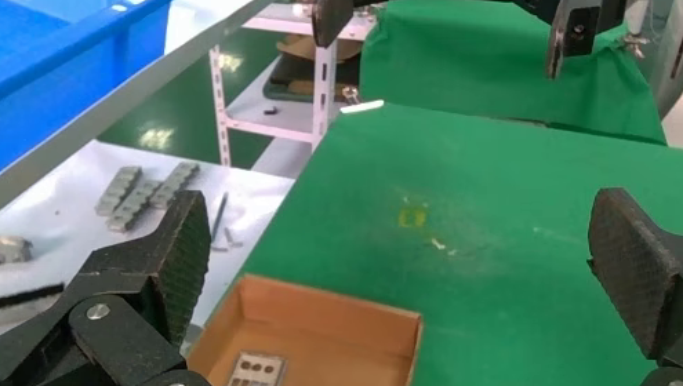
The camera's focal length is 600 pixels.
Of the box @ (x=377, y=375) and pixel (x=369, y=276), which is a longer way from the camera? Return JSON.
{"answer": "pixel (x=369, y=276)"}
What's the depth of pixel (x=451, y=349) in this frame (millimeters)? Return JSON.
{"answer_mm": 589}
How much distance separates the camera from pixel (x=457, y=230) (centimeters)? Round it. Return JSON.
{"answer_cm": 73}
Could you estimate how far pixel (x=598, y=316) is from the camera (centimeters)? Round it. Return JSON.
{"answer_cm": 63}
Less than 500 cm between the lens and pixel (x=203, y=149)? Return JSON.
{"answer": true}
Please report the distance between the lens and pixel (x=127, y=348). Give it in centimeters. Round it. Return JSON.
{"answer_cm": 10}
